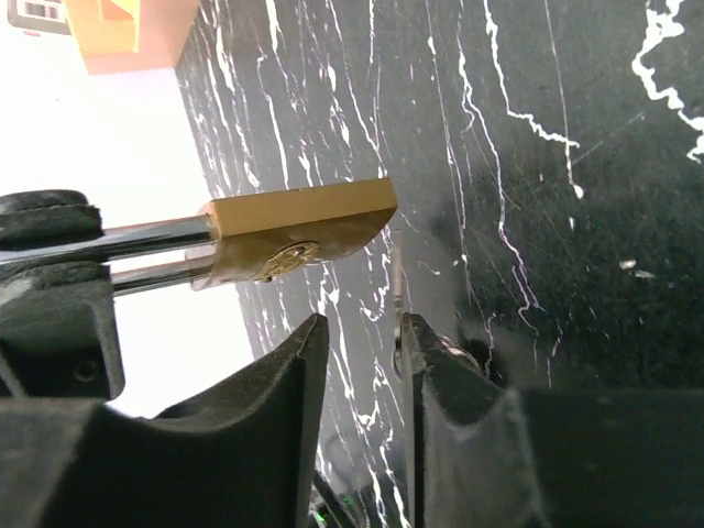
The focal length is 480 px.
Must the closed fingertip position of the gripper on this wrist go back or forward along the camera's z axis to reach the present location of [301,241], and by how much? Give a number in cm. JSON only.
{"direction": "back", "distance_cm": 3.2}

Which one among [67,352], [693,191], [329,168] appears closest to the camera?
[693,191]

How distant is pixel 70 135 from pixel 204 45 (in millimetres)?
281

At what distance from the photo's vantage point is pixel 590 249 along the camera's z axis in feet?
0.315

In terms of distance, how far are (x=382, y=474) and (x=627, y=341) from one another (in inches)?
8.30

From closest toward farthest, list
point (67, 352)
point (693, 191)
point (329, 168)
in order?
point (693, 191)
point (67, 352)
point (329, 168)

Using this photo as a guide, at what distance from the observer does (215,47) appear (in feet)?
1.158

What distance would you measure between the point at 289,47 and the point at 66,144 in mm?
467

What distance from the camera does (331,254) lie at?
129 mm

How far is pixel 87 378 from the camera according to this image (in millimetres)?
141

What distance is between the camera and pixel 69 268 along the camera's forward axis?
8.8cm

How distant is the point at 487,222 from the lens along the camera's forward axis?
0.408ft

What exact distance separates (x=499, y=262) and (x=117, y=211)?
0.582 metres

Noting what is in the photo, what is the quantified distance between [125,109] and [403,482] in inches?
21.58

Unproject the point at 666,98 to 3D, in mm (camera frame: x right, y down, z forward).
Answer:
(51, -27, 74)

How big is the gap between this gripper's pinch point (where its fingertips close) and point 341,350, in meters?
0.131

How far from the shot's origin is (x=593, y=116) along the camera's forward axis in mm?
87

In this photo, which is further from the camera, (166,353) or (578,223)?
(166,353)

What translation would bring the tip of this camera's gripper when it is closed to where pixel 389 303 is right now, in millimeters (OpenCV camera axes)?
(12, -3, 47)

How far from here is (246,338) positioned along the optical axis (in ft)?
2.266

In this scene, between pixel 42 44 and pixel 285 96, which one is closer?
pixel 285 96

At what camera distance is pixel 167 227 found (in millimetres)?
103

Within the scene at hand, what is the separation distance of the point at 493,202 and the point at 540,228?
17 mm

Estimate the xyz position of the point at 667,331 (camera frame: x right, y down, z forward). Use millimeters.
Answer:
(59, 13, 85)

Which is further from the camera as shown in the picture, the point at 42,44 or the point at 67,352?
the point at 42,44

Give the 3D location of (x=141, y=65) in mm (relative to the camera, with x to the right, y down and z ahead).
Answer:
(-218, -206, 513)

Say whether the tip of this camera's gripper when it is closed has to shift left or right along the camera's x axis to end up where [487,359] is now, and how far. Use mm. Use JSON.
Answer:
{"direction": "right", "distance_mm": 38}
